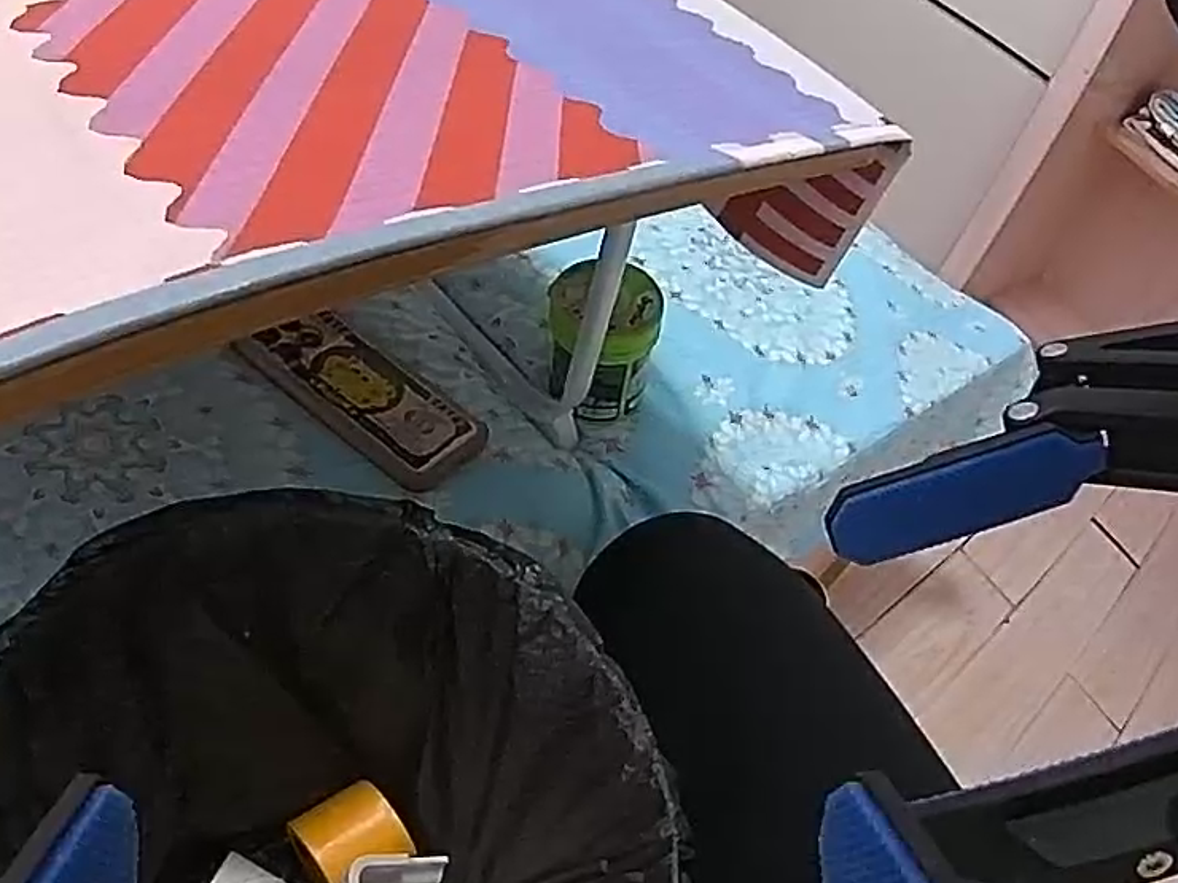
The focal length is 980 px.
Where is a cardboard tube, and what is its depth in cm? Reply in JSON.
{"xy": [354, 823], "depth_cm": 40.1}
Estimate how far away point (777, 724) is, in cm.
40.4
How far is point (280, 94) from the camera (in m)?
0.30
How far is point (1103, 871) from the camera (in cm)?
10.1
